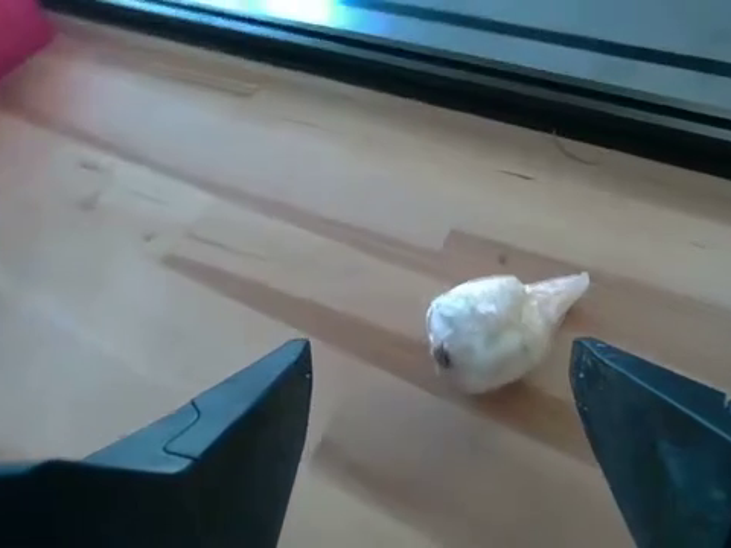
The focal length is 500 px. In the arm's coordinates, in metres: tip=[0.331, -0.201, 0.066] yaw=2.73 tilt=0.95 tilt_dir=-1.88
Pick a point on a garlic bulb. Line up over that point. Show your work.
Garlic bulb: pixel (494, 331)
Going straight down, the gripper lands at: (466, 445)
Gap right in the image ≈ 0.012 m
Gap up in the image ≈ 0.026 m
Image right, in the arm's axes = (cos(yaw), sin(yaw)) = (cos(2.73), sin(2.73)) = (-0.916, 0.400)
Image up, in the arm's axes = (-sin(yaw), cos(yaw)) = (-0.400, -0.916)
Move = gap right × image right + gap up × image up = 0.012 × (-0.916, 0.400) + 0.026 × (-0.400, -0.916) = (-0.021, -0.019) m
Target = tip + move = (0.331, -0.201) + (-0.021, -0.019) = (0.310, -0.220) m
Length of the move = √((-0.021)² + (-0.019)²) = 0.028 m
Lined up to begin with (within 0.02 m)? 0.028 ≥ 0.02, so no
